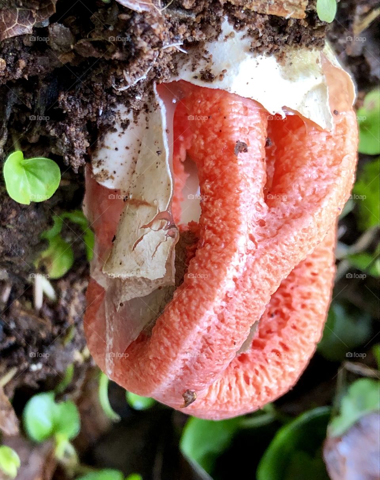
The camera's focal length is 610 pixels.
**Question:** Tell me the distance between the dried membrane flap at pixel column 143, row 207 and the round green leaf at pixel column 30, row 178. Answer in cm.
**Answer:** 1.6 cm

**Question:** Looking at this photo, what's the depth of the round green leaf at pixel column 30, row 178? Answer in cm.
**Answer:** 8.1 cm

**Question:** How far does the camera sit from the stinkhorn mushroom? Answer in cm.
**Answer:** 7.2 cm

**Question:** The green seedling at pixel column 53, row 424 vs the dried membrane flap at pixel column 143, row 207, which is nearer the lens?
**Answer:** The dried membrane flap

**Question:** which of the spot at column 350, row 231 and the spot at column 271, row 40 does the camera see from farther away
**Answer:** The spot at column 350, row 231

**Question:** What's the spatial distance between the stinkhorn mushroom at pixel column 243, row 238 and the green seedling at pixel column 53, row 424? Answer in cm.
**Answer:** 5.3 cm

**Question:** camera to the spot at column 18, row 70 distance pls
Answer in cm.
**Answer:** 7.3 cm

